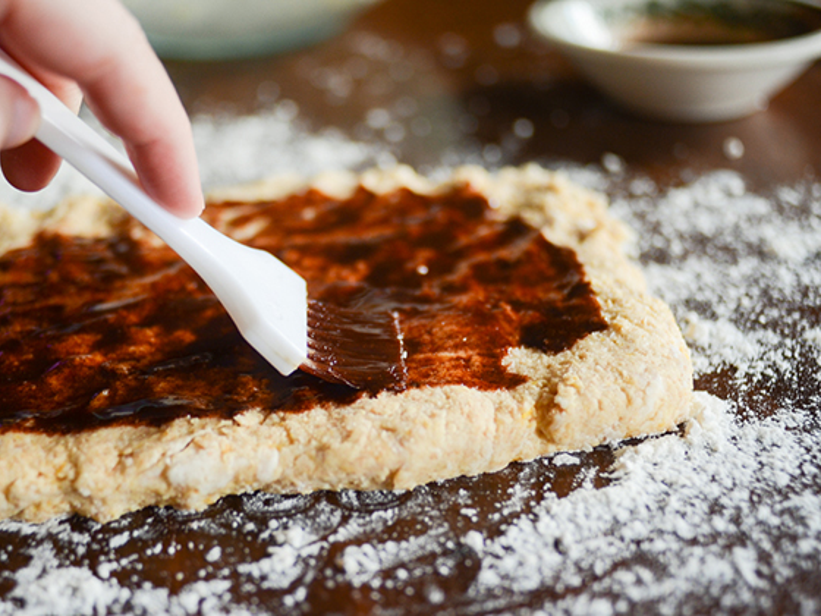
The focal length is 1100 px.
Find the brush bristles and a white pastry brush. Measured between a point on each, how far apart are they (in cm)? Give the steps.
Brush bristles: pixel (355, 346), depth ≈ 29.1 cm
White pastry brush: pixel (201, 244), depth ≈ 27.9 cm
Difference in the image plane ≈ 4.7 cm
Depth difference = 29.1 - 27.9 = 1.2 cm
Distance = √(difference in the image plane² + depth difference²) = √(4.7² + 1.2²) = 4.9 cm
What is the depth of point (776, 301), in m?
0.339
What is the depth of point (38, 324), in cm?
30.7
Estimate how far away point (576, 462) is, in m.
0.284
